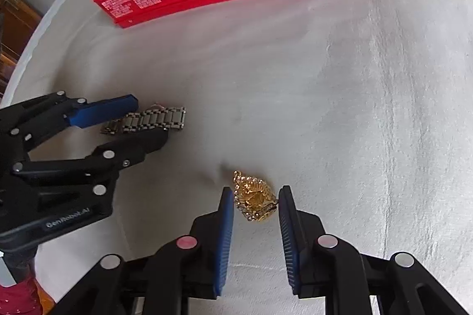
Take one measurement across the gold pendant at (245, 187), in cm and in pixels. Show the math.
Physical size ≈ 3.1 cm
Opposite edges: (233, 172), (269, 216)
Size in pixels = √((269 − 233)² + (216 − 172)²) = 57 px
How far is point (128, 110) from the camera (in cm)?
19.2
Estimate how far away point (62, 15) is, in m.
0.43
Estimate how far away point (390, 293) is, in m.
0.06
